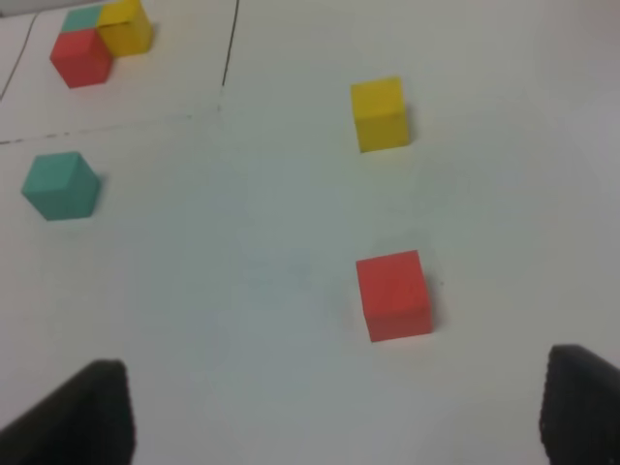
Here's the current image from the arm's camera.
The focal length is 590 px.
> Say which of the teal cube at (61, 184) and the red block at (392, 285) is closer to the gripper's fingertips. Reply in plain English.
The nearer one: the red block.
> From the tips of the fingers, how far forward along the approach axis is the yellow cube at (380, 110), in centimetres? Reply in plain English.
Roughly 35.6 cm.
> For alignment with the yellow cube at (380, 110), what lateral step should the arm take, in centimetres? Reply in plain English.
6.1 cm right.
